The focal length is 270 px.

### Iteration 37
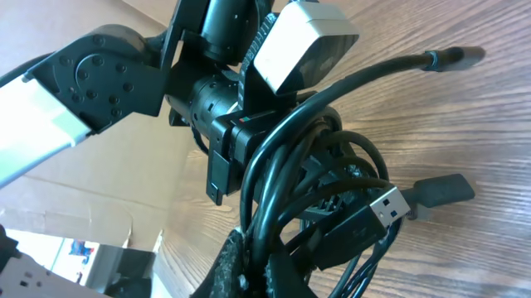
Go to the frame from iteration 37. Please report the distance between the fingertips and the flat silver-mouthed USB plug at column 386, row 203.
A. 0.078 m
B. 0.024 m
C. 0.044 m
A.

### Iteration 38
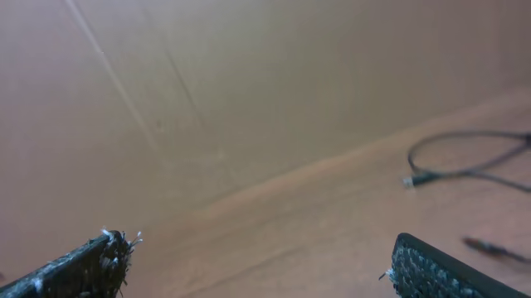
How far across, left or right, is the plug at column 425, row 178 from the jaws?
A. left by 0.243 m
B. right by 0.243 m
B.
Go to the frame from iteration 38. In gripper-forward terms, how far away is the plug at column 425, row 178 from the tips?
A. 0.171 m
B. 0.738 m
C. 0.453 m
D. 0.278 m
D.
